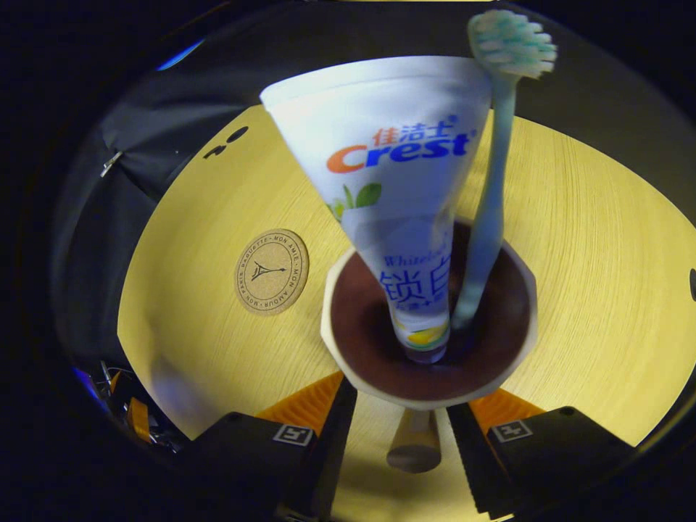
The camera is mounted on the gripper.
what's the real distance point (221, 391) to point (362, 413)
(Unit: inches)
8.5 in.

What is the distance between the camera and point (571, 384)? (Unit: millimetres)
123 mm.

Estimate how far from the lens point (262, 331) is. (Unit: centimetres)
25.4 cm.

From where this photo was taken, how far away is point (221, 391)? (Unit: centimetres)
25.3 cm.

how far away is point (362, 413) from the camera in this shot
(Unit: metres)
0.190 m.

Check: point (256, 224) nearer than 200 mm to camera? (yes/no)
No.

